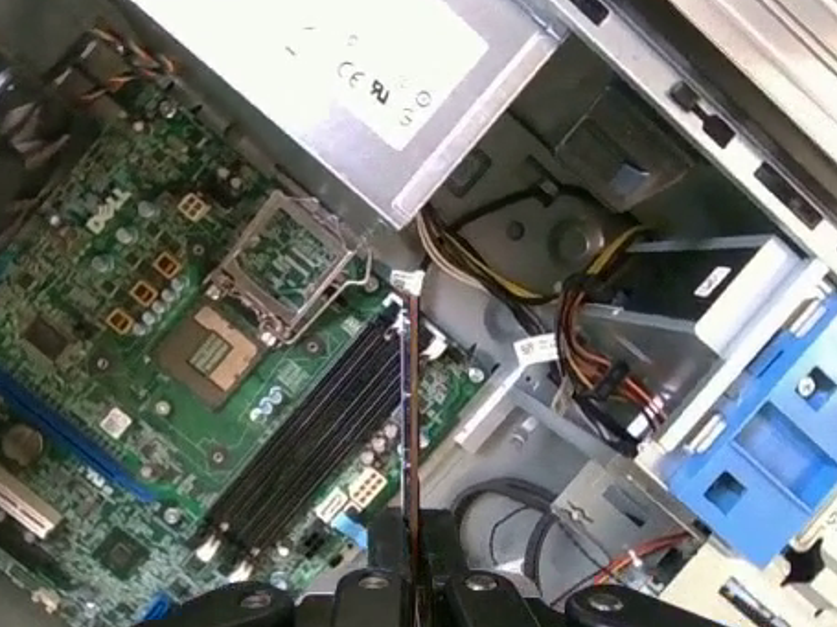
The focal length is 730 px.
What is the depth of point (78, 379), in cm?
36.7
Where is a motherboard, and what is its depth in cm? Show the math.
Location: (148, 418)
Opposite edges: (17, 583), (304, 198)
Size in pixels = √((304 - 17)² + (583 - 198)²) = 480 px
Physical size ≈ 24.8 cm
Distance from the camera = focal length × physical size / size in pixels = 730 × 24.8 / 480 = 37.7 cm
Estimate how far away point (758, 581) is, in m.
0.241
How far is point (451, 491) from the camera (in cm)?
39.7
